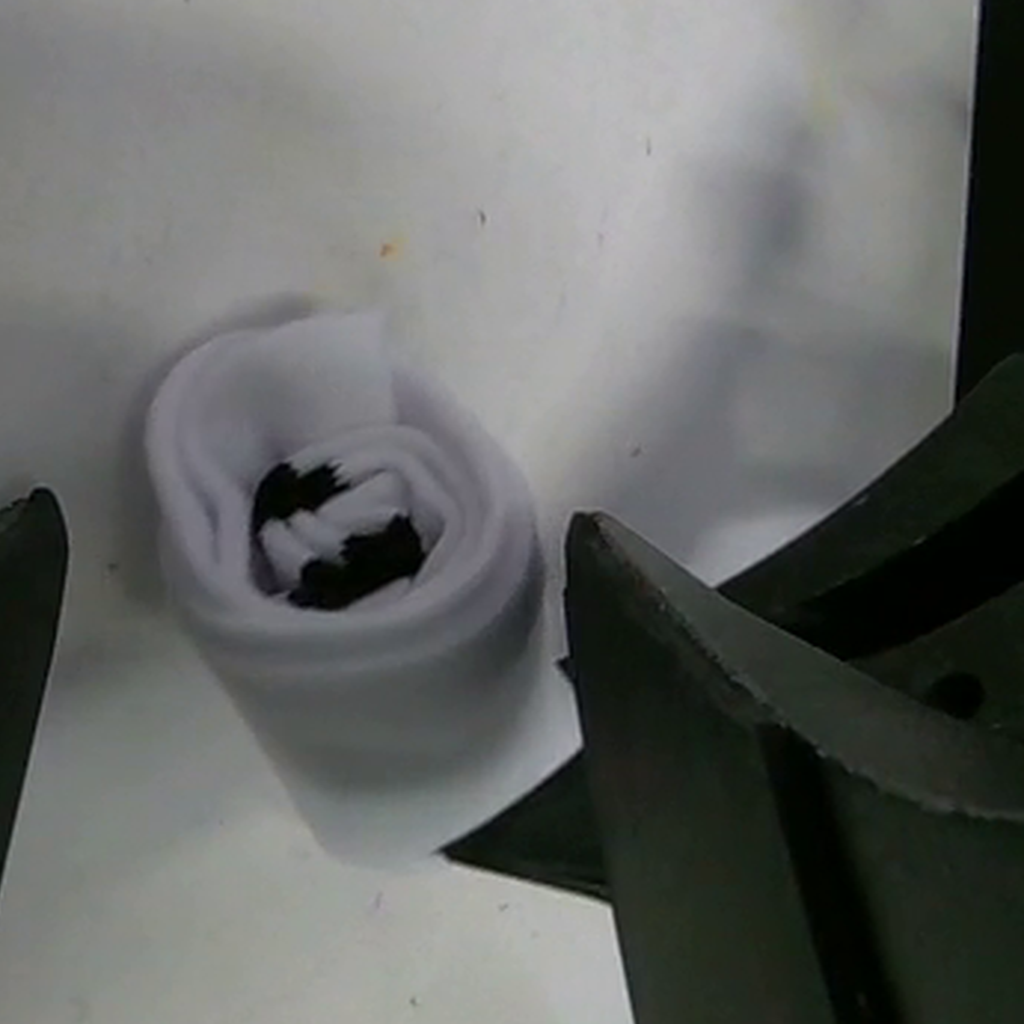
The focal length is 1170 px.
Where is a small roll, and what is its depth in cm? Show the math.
Pixel: (351, 541)
Endpoints: (219, 338), (511, 803)
Size in pixels = √((511 − 219)² + (803 − 338)²) = 549 px
Real size ≈ 8.5 cm
Distance from the camera = focal length × real size / size in pixels = 1170 × 8.5 / 549 = 18.1 cm
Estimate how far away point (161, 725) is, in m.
0.179
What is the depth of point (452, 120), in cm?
18.7
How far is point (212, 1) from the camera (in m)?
0.150
